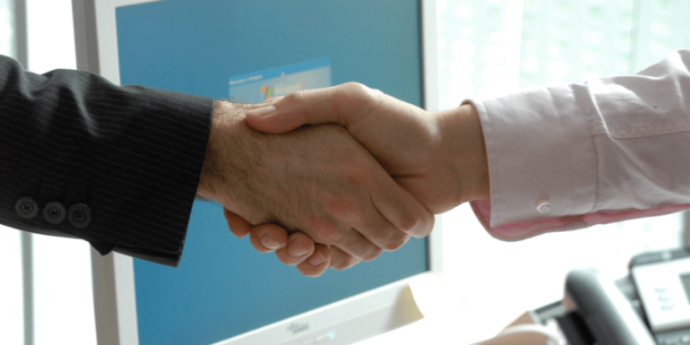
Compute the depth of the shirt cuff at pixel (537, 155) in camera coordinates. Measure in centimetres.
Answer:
52.0 cm.
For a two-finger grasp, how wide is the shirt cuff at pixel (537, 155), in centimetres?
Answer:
9.5 cm.
